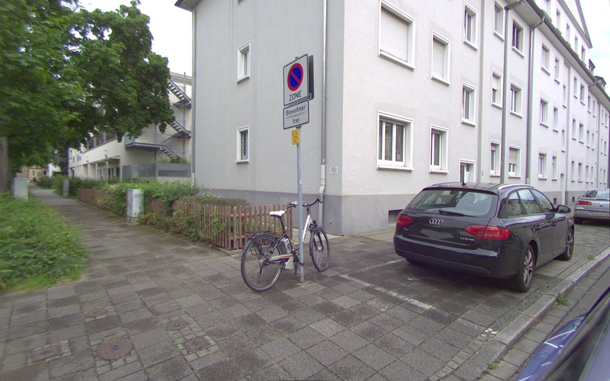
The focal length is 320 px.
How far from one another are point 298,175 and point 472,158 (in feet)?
26.6

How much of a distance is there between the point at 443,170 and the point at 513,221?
25.0ft

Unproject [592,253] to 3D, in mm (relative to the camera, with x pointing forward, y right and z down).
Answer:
(6865, 6344, 1396)

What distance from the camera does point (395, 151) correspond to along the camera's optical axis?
9.76m

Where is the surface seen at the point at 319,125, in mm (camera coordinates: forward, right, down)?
(8642, 518, -1621)

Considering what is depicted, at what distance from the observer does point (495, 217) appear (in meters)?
4.07

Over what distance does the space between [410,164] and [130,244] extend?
26.6 feet

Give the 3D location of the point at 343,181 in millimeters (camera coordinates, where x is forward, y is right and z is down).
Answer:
(8046, 1082, -124)

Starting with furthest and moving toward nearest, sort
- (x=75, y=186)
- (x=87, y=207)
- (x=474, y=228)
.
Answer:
(x=75, y=186)
(x=87, y=207)
(x=474, y=228)

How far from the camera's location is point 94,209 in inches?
597

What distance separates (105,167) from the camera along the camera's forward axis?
109 feet

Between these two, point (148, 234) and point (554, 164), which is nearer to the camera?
point (148, 234)

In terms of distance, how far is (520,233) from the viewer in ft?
13.5

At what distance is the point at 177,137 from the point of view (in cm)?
3139

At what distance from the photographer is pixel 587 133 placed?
2623 centimetres

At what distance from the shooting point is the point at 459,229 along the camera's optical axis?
4164 millimetres

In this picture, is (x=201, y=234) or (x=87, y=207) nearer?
(x=201, y=234)

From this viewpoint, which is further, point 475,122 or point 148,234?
point 475,122

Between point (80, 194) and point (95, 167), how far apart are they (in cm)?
2003

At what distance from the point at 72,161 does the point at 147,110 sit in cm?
5096

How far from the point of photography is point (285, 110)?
15.5 feet

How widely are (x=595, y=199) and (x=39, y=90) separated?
18.7 m

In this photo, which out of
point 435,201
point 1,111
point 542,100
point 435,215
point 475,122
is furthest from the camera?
point 542,100
